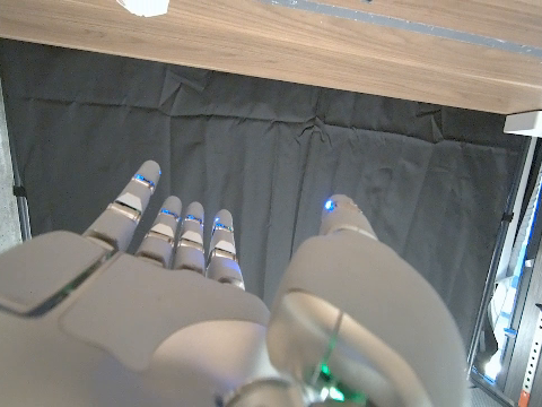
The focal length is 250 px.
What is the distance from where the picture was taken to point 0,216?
52.5 centimetres

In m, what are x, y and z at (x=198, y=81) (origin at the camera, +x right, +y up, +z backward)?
(-0.184, 0.278, -0.609)

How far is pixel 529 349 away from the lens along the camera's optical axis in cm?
174.9

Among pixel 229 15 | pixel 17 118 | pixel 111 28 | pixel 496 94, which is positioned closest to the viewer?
pixel 229 15

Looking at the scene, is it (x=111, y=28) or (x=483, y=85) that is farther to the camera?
(x=483, y=85)

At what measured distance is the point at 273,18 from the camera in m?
0.357

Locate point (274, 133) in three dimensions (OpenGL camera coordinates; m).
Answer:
(0.005, 0.176, -0.699)

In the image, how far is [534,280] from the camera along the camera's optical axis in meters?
1.706

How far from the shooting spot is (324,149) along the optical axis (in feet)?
2.480

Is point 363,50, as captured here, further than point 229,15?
Yes

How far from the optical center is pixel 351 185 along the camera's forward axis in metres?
0.812

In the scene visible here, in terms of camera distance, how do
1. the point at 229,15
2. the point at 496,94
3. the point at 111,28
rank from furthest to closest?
the point at 496,94
the point at 111,28
the point at 229,15

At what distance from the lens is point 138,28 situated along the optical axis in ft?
1.261

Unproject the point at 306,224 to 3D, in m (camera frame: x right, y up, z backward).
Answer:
(0.105, -0.062, -0.804)

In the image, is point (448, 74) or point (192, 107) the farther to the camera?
point (192, 107)

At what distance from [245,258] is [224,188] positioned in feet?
0.719

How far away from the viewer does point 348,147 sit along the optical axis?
776 mm

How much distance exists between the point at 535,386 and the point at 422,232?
165.0 cm

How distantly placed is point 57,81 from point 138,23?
1.102 feet

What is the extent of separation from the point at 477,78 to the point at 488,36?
0.570 ft

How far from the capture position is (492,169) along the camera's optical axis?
920mm

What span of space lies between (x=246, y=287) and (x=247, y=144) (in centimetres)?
41.8

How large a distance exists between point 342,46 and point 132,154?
52.0 cm
